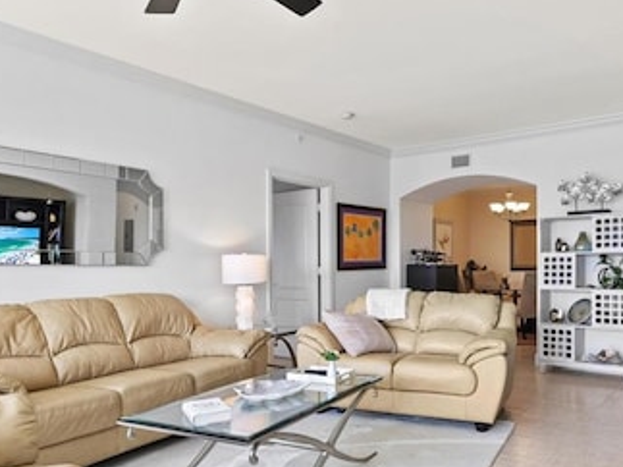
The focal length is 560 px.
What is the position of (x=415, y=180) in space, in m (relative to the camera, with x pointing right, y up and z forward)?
(1.37, 0.67, 7.18)

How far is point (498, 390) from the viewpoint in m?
3.57

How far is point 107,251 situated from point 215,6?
6.45ft

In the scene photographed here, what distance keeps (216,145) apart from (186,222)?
0.79 metres

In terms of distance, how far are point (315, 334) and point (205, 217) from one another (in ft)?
4.89

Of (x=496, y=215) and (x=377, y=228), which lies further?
(x=496, y=215)

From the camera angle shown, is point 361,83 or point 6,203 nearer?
point 6,203

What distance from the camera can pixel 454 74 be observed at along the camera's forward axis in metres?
4.49

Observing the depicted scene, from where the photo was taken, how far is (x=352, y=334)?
4368 millimetres

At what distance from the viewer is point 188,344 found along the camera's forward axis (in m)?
4.36

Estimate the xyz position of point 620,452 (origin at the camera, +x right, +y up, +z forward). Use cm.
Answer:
(187, -133, 310)

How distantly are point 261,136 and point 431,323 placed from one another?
2489mm

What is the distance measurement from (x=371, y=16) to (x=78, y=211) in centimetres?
244

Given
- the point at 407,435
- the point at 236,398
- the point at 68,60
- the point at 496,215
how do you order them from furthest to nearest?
the point at 496,215
the point at 68,60
the point at 407,435
the point at 236,398

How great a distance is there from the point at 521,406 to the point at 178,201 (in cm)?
330

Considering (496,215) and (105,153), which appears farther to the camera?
(496,215)

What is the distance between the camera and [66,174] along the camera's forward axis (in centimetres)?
423

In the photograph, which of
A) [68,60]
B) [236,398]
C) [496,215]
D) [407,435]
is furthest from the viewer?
[496,215]

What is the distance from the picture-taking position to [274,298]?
665cm

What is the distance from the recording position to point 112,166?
14.7 feet

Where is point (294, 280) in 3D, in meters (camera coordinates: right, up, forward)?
(-0.17, -0.57, 6.61)

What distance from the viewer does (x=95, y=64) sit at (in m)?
4.41

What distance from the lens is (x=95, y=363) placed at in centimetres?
378
